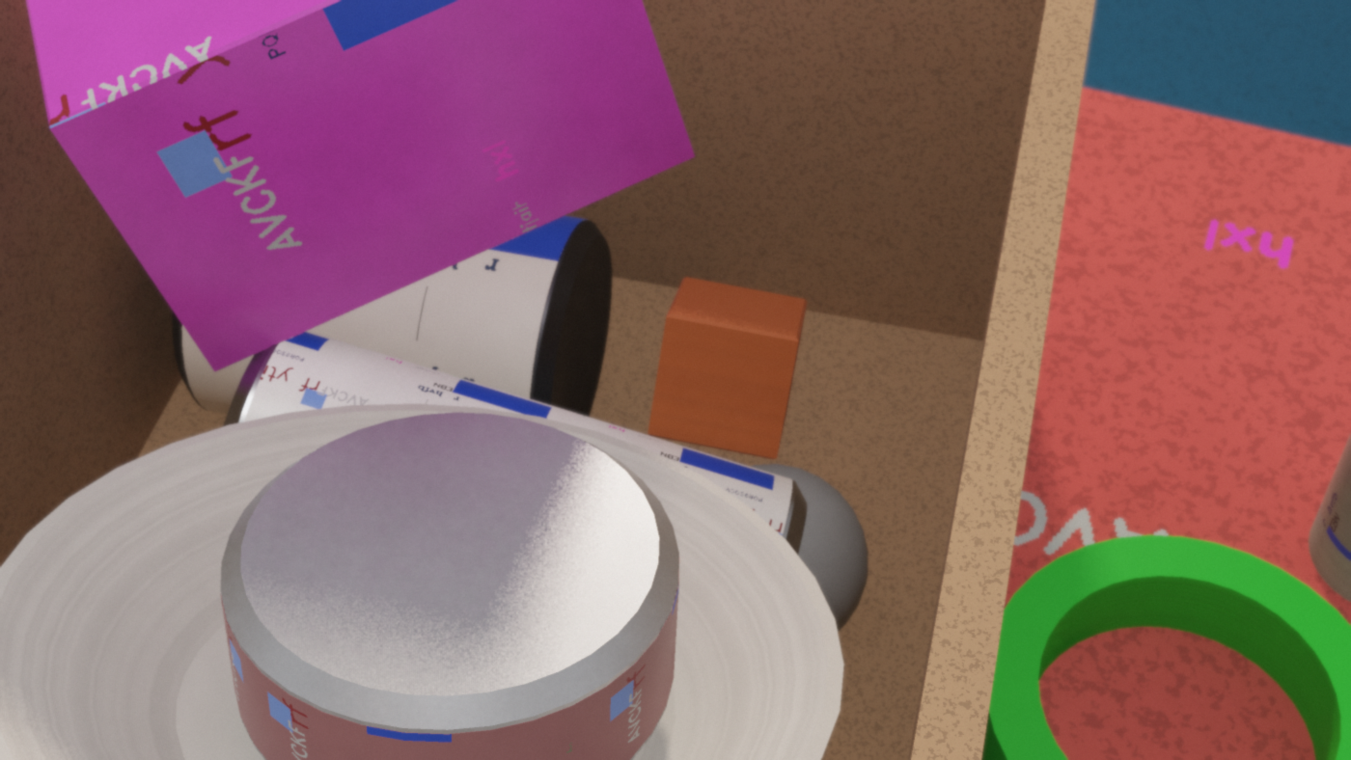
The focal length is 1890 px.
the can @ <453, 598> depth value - 33.8 cm.
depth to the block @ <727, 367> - 44.4 cm.
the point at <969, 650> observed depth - 31.7 cm.
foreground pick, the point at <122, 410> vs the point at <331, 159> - The point at <331, 159>.
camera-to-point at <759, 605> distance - 38.7 cm.
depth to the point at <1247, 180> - 64.7 cm.
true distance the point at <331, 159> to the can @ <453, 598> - 11.7 cm.
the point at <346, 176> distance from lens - 41.2 cm.
